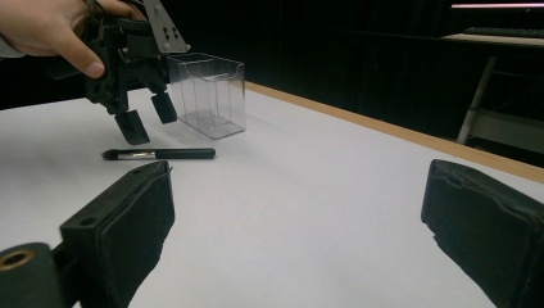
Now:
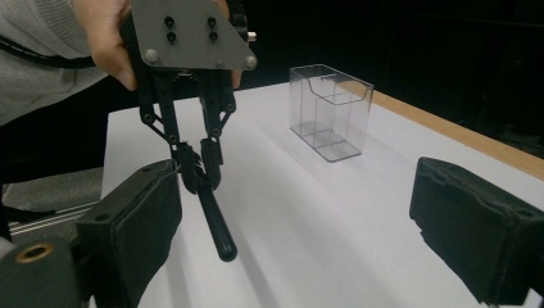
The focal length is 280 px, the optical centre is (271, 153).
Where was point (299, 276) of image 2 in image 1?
[179, 235]
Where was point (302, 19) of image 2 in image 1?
[192, 29]
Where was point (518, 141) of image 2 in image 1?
hidden
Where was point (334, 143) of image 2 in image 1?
[218, 124]
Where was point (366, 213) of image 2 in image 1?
[247, 175]
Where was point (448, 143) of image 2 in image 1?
[320, 116]
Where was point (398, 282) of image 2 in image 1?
[274, 221]
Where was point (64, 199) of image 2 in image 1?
out of view
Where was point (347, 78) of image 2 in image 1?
[222, 62]
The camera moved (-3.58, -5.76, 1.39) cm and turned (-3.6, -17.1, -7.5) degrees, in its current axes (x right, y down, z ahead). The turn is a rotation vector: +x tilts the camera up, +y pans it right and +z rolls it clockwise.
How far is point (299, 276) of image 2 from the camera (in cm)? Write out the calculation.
In image 1: (179, 235)
Lens distortion: small
With the camera's turn undone = (179, 235) rotated by (3.6, 17.1, 7.5) degrees = (258, 206)
Shift in y = 206 - 276 = -70 px
Pixels from centre = 206 - 153 = 53 px
Depth = (focal length × move down - pixels from centre × move ahead) / shift = (280 × (-5.76) - 53 × 1.39) / (-70) = (-1612.8 - 73.67) / (-70) = -1686.47 / (-70) = 24.1 cm
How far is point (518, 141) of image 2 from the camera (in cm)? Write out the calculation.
In image 1: hidden, so can't triangulate
Estimated depth ≈ 169.8 cm
